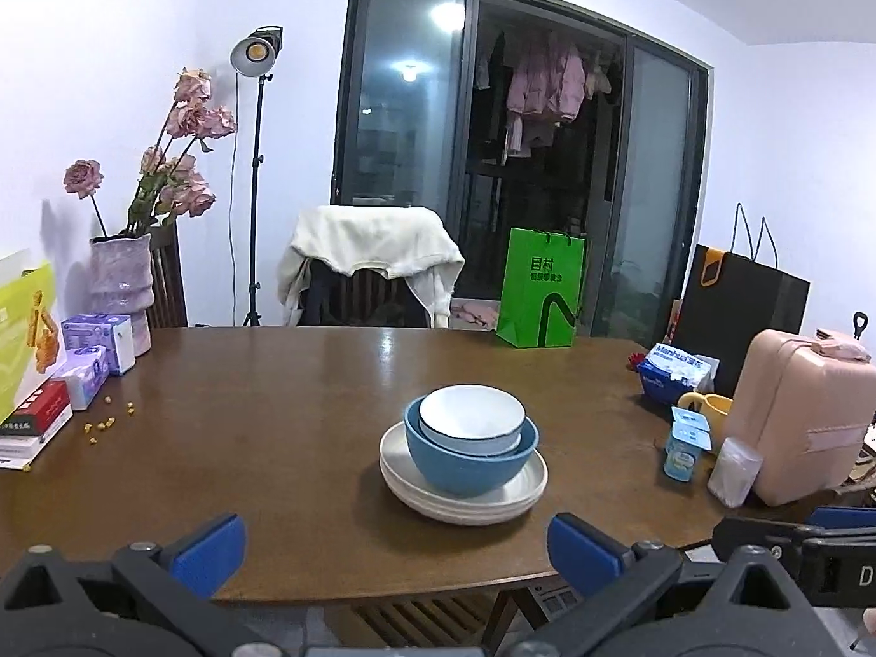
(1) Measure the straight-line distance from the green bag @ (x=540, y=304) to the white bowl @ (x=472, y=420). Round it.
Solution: 66 cm.
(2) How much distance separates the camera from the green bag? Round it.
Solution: 107 cm.
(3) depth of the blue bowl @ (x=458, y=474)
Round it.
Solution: 48 cm.
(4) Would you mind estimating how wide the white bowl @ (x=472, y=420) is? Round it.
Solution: 11 cm.
